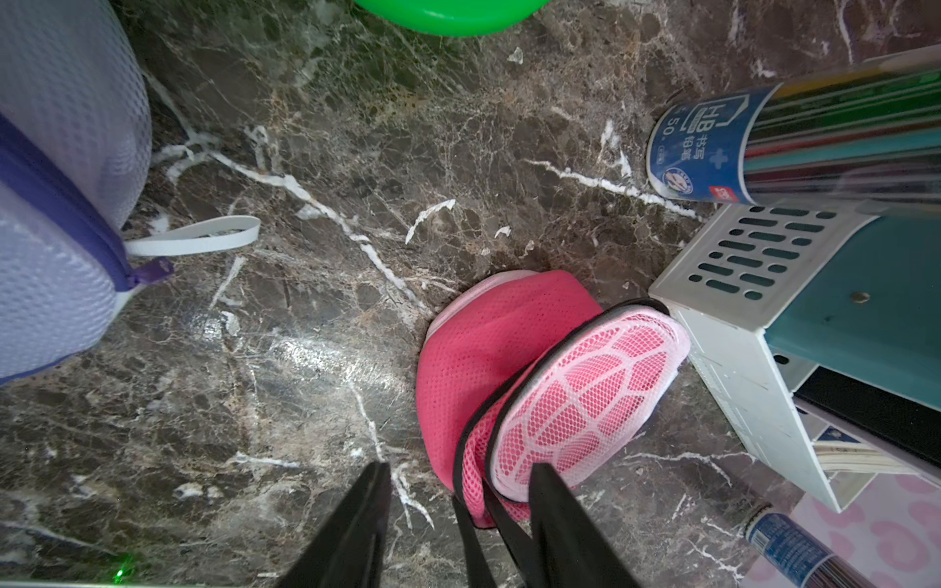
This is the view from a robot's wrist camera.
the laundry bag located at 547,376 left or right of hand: right
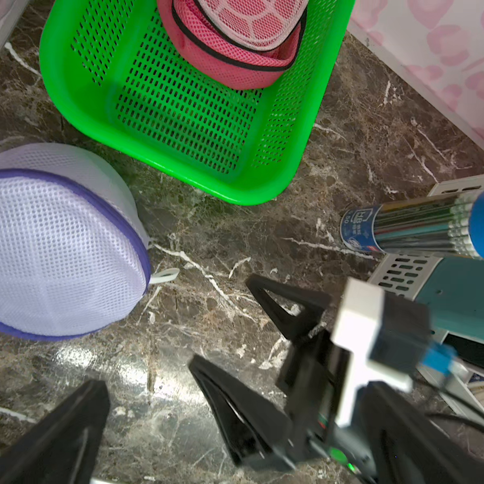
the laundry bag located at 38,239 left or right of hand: left
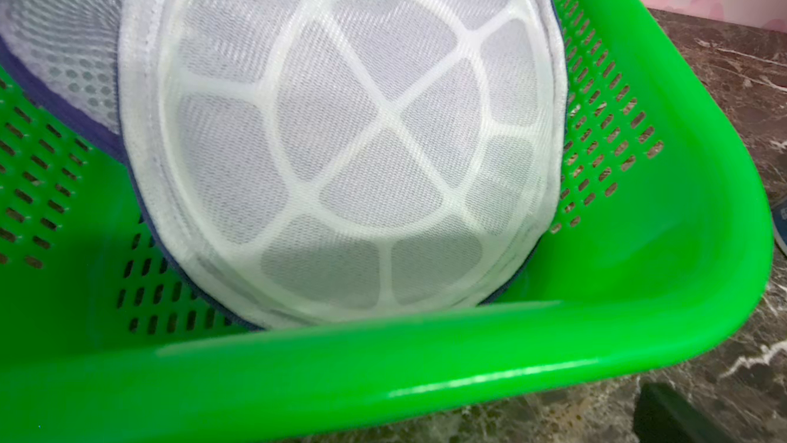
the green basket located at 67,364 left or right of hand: left
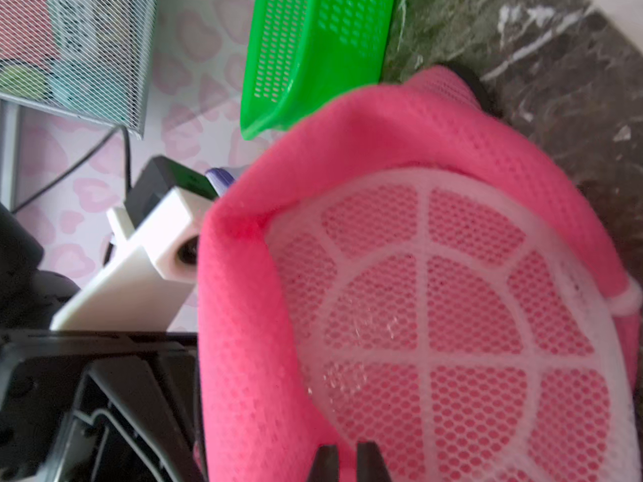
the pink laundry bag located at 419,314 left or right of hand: right
